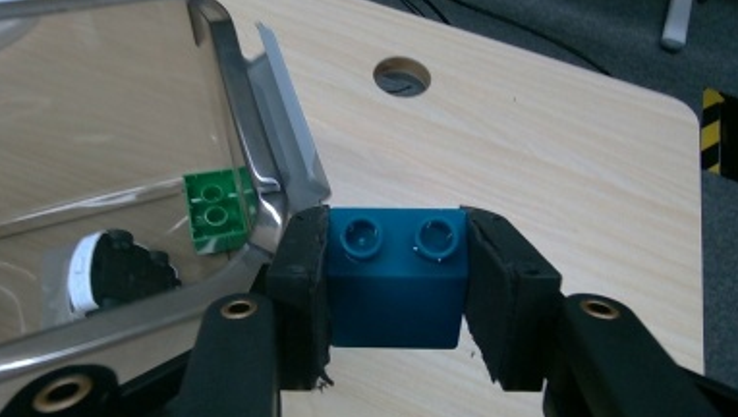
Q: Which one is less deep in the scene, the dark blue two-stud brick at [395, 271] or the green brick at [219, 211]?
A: the dark blue two-stud brick
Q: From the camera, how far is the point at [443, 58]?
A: 377 millimetres
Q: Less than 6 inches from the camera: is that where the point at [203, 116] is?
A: no
